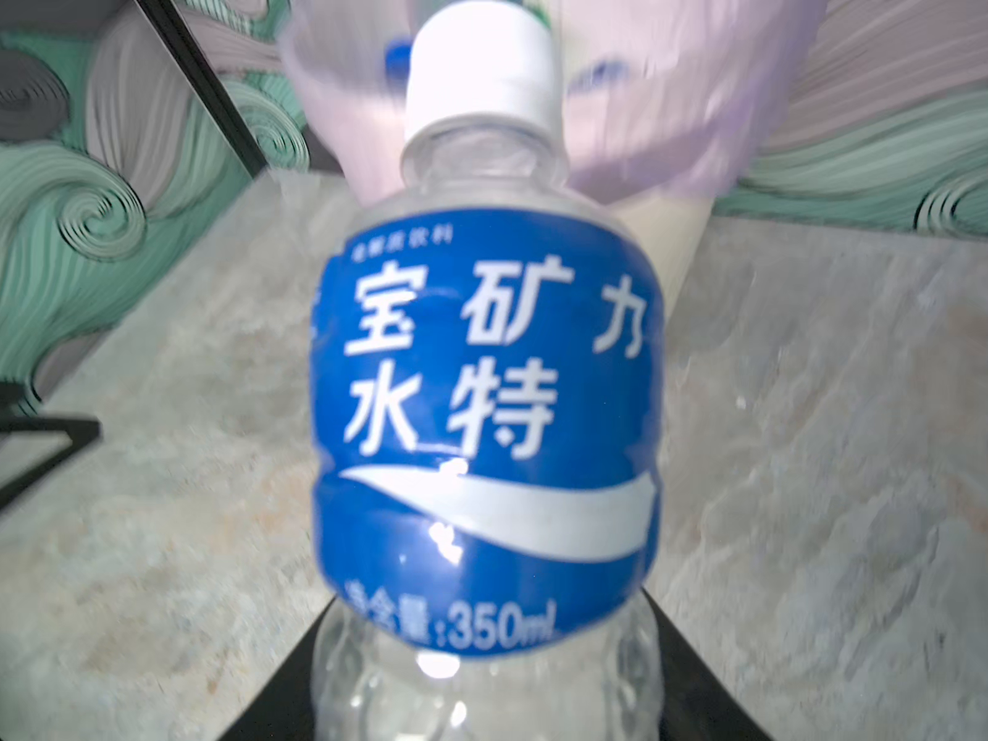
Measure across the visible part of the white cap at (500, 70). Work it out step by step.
True size ≈ 2.9 cm
Edges: (410, 70), (560, 71)
Apparent size = √((560 − 410)² + (71 − 70)²) = 150 px
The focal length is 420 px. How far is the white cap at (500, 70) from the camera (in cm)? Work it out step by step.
Depth = focal length × true size / apparent size = 420 × 2.9 / 150 = 8.1 cm
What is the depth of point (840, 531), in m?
0.322
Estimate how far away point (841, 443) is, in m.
0.356
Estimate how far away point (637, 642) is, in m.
0.067
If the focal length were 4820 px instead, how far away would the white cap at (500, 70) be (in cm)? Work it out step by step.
Depth = focal length × true size / apparent size = 4820 × 2.9 / 150 = 93.2 cm
